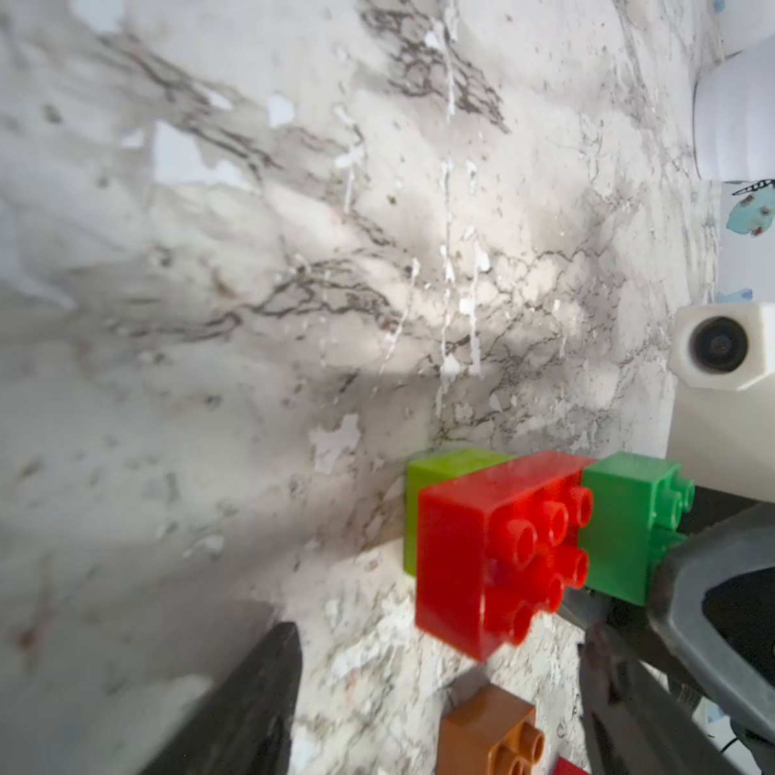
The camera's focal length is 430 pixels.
I need to center on the long red brick seen at column 487, row 557. Shift left or right? Answer in a sentence.
=> I'd say right.
The green brick seen at column 629, row 524 is the target. How far do I shift sideways and vertically to align? Tell me briefly.
=> 51 millimeters right and 8 millimeters up, then it's aligned.
How far must the end effector move forward until its tips are level with the green brick seen at column 629, row 524? Tell me briefly.
=> Looks like 25 millimeters.
